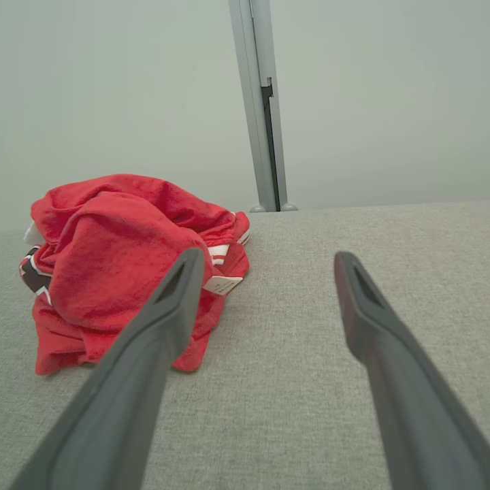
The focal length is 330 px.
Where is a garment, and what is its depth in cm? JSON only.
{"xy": [118, 222], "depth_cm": 19.2}
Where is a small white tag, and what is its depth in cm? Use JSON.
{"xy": [221, 283], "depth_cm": 23.9}
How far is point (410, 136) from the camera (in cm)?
60.7
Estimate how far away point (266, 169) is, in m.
0.68
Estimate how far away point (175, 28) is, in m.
0.57
